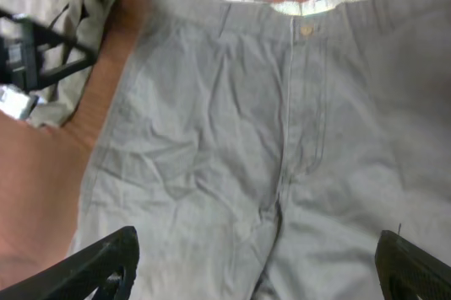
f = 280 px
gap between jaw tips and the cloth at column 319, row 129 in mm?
about 244 mm

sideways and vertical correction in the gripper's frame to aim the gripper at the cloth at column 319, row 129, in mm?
right 71 mm, down 39 mm

